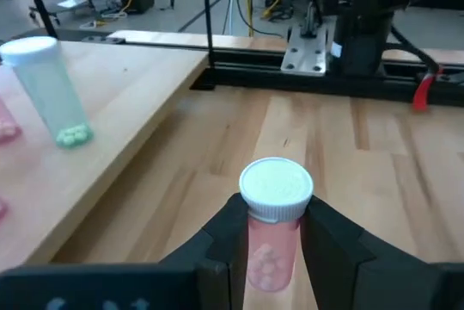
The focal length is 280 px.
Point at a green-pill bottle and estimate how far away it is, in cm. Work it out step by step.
Location: (48, 86)
Endpoints: (25, 38), (66, 148)
Size in the image = √((66 - 25)² + (148 - 38)²) = 117 px
Actual size ≈ 6.6 cm
Distance = focal length × actual size / size in the image = 280 × 6.6 / 117 = 15.8 cm
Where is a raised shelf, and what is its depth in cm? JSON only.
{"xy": [100, 95], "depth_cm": 23.2}
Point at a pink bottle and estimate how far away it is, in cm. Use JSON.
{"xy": [271, 219], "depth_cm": 9.4}
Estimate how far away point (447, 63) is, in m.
0.332
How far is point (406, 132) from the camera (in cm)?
26.4
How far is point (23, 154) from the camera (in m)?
0.175
